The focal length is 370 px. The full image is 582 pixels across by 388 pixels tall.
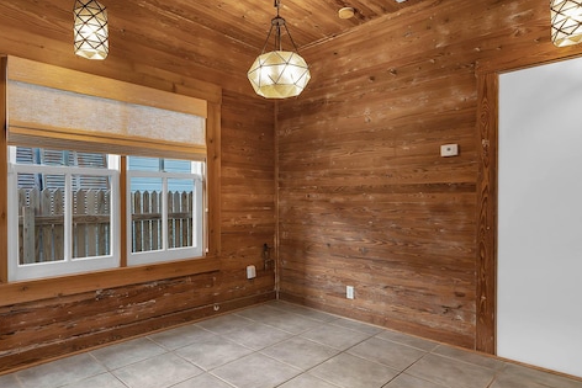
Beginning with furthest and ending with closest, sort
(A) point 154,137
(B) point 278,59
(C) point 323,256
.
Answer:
(C) point 323,256 > (A) point 154,137 > (B) point 278,59

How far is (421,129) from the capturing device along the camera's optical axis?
338cm

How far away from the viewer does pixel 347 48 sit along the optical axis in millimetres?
3893

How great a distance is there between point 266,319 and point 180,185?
1618 mm

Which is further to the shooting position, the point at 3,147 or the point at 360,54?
the point at 360,54

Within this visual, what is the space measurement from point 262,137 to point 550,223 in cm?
283

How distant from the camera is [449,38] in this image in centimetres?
325

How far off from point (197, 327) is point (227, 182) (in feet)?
4.90

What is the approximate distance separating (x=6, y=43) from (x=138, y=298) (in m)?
2.19

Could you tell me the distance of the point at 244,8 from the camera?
11.0ft

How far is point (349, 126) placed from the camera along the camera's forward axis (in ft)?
12.6

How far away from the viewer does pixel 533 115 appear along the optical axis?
2847 mm

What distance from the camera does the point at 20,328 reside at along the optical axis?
2487 mm

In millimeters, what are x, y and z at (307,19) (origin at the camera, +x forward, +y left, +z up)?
(3608, -145, 1666)

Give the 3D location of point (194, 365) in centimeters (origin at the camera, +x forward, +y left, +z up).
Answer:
(264, 71, -126)

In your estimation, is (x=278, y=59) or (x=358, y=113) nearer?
(x=278, y=59)

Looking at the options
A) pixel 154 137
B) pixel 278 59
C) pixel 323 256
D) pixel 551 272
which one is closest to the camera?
pixel 278 59

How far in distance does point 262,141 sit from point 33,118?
2.34 m

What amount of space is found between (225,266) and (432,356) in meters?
2.10

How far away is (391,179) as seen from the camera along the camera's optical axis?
354 cm

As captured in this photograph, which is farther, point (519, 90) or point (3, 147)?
point (519, 90)

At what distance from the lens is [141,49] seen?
3.24m

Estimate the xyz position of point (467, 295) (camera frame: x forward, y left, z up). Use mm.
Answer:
(3093, -1417, -821)
